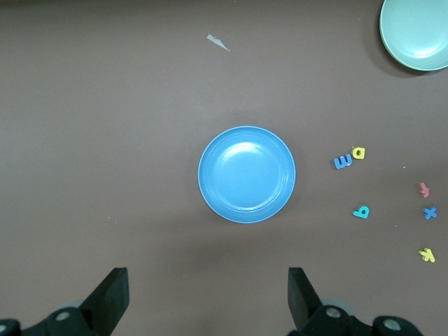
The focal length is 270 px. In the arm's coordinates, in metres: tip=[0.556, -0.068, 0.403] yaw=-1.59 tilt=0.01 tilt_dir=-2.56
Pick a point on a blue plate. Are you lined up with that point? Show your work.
Blue plate: pixel (246, 173)
Going straight down, the gripper lands at: (220, 181)
Offset right in the picture ~ 0.055 m
Offset up in the picture ~ 0.017 m
Picture right, in the arm's axes = (cos(yaw), sin(yaw)) = (cos(-1.59), sin(-1.59)) = (-0.019, -1.000)
Picture up, in the arm's axes = (-sin(yaw), cos(yaw)) = (1.000, -0.019)
Move = offset right * picture right + offset up * picture up = 0.055 * (-0.019, -1.000) + 0.017 * (1.000, -0.019) = (0.016, -0.055) m
New position = tip + move = (0.556, -0.068) + (0.016, -0.055) = (0.572, -0.123) m
Distance to move = sqrt(0.016**2 + (-0.055)**2) = 0.057 m
Lined up (within 0.02 m)? 0.057 >= 0.02, so no
